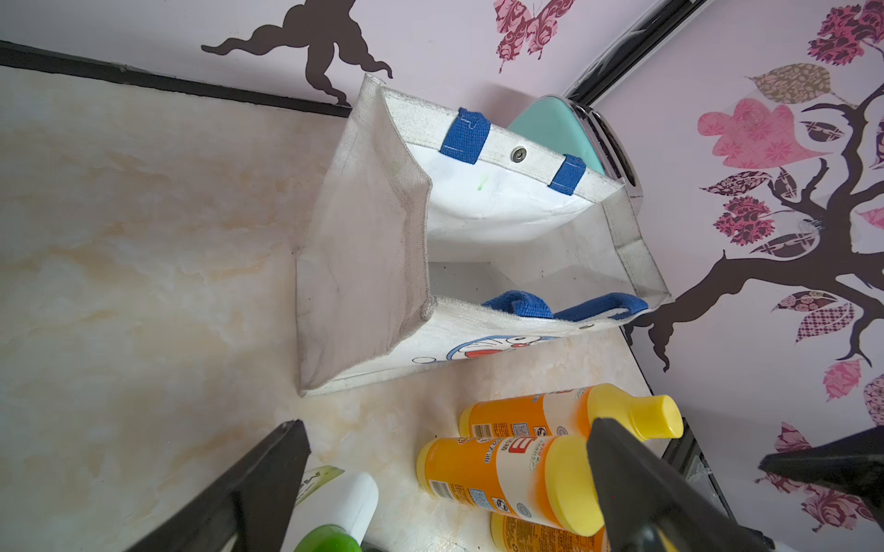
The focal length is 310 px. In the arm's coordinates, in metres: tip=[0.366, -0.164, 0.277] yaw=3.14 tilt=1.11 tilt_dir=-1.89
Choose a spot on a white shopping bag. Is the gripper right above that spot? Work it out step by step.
White shopping bag: pixel (458, 219)
Where the gripper would land: (293, 456)
Gap right in the image ≈ 0.097 m
Gap up in the image ≈ 0.208 m
Image right, in the arm's axes = (cos(yaw), sin(yaw)) = (cos(3.14), sin(3.14)) = (-1.000, 0.002)
Image up, in the arm's axes = (-sin(yaw), cos(yaw)) = (-0.002, -1.000)
Move = gap right × image right + gap up × image up = 0.097 × (-1.000, 0.002) + 0.208 × (-0.002, -1.000) = (-0.097, -0.208) m
New position = tip + move = (0.366, -0.164) + (-0.097, -0.208) = (0.269, -0.372) m
Distance to move = √((-0.097)² + (-0.208)²) = 0.230 m
Lined up (within 0.02 m)? 0.230 ≥ 0.02, so no
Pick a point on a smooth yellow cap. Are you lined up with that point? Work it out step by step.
Smooth yellow cap: pixel (572, 495)
Where the gripper would land: (293, 456)
Gap right in the image ≈ 0.140 m
Gap up in the image ≈ -0.023 m
Image right, in the arm's axes = (cos(yaw), sin(yaw)) = (cos(3.14), sin(3.14)) = (-1.000, 0.002)
Image up, in the arm's axes = (-sin(yaw), cos(yaw)) = (-0.002, -1.000)
Move = gap right × image right + gap up × image up = 0.140 × (-1.000, 0.002) + (-0.023) × (-0.002, -1.000) = (-0.140, 0.023) m
New position = tip + move = (0.366, -0.164) + (-0.140, 0.023) = (0.226, -0.141) m
Distance to move = √((-0.140)² + 0.023²) = 0.142 m
Lined up (within 0.02 m)? 0.142 ≥ 0.02, so no
